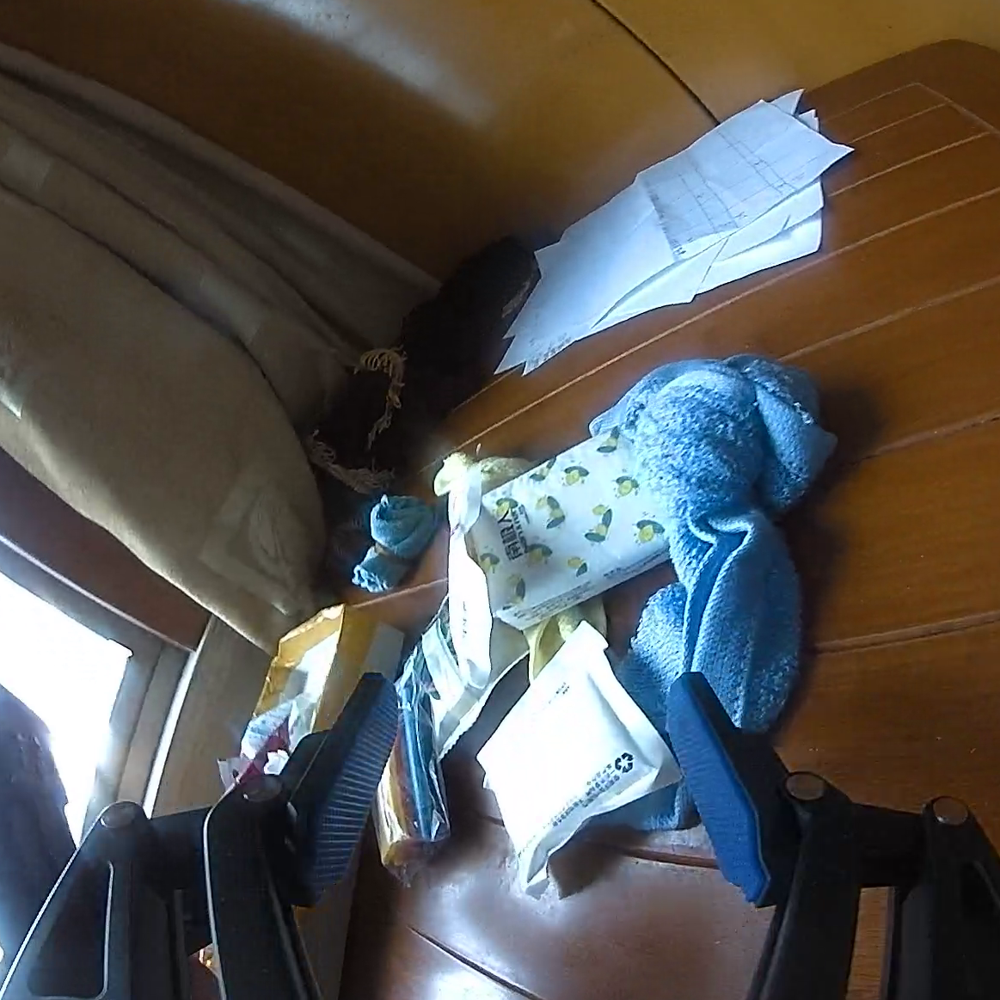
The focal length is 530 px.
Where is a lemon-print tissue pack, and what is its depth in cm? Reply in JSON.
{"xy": [571, 531], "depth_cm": 19.1}
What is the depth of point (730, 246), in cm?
26.6
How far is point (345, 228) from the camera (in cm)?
54.3
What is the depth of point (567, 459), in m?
0.206
